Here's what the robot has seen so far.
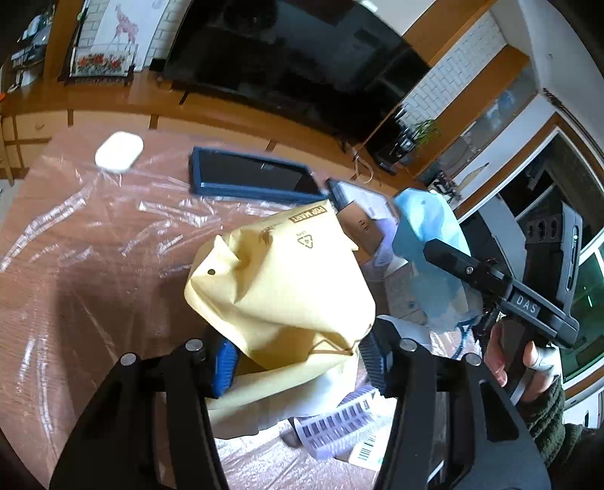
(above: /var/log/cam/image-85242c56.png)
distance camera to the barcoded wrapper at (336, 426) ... 13.7 centimetres.
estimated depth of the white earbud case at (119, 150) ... 16.1 centimetres.
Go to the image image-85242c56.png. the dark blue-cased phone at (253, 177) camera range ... 23.4 centimetres.
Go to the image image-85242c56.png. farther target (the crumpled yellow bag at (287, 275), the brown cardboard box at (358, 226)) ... The brown cardboard box.
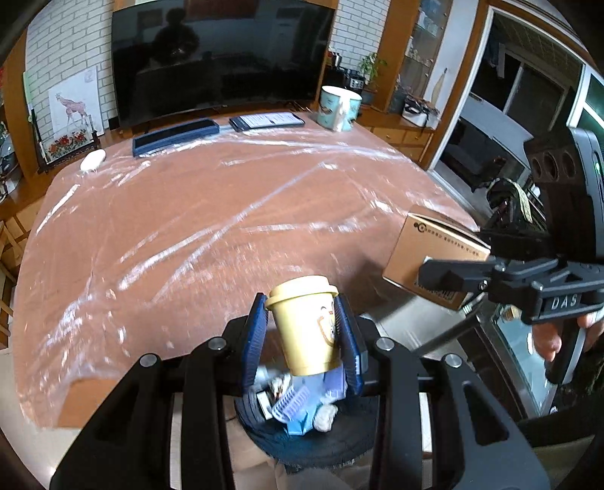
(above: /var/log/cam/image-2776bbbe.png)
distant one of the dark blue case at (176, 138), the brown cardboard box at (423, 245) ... The dark blue case.
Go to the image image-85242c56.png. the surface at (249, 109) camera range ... 101.4 centimetres.
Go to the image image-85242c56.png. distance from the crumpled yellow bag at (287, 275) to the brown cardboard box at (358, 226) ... 17.8 centimetres.
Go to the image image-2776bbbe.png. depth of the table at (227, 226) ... 22.8 centimetres.
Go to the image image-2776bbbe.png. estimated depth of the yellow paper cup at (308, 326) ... 9.5 centimetres.
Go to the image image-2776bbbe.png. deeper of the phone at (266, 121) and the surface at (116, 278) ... The phone at (266, 121).
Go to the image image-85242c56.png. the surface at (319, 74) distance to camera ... 90.4 centimetres.
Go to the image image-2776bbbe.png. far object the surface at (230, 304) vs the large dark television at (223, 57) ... The large dark television at (223, 57).
